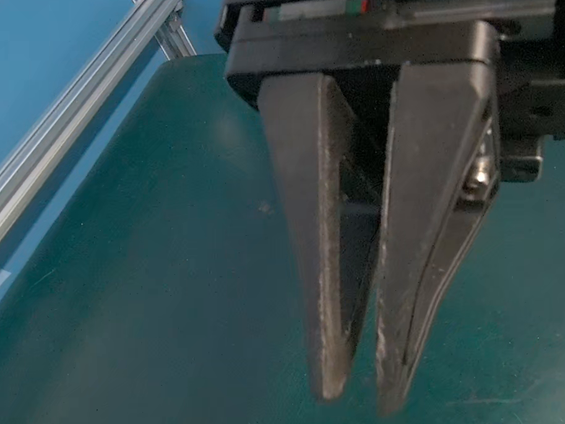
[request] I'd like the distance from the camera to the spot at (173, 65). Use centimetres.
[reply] 69.5 centimetres
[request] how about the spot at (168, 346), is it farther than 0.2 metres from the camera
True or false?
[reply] true
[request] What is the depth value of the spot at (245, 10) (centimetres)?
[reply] 12.0 centimetres
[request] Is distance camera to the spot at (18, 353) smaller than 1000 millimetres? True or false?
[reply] true
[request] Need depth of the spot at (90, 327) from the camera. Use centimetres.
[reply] 44.6 centimetres
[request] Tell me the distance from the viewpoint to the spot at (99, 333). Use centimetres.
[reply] 43.7 centimetres
